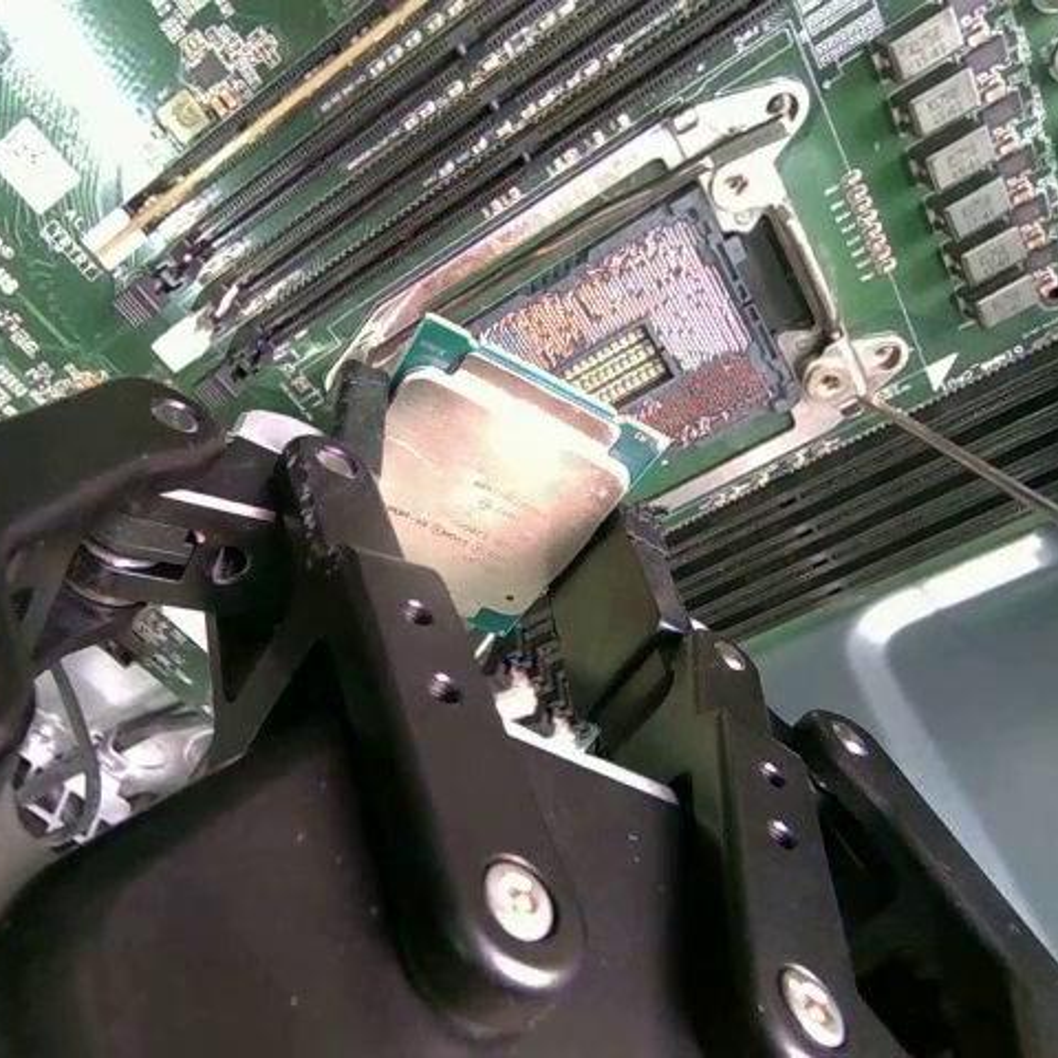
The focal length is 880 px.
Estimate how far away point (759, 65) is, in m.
0.146
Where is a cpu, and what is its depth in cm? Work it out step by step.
Pixel: (503, 468)
Edge pixels: (386, 425), (587, 540)
Span in the image = sqrt((587 - 386)^2 + (540 - 425)^2) = 232 px
Real span: about 4.0 cm
Distance from the camera = focal length * real span / span in the image = 880 * 4.0 / 232 = 15.2 cm
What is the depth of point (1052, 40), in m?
0.143
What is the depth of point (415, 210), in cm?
15.8
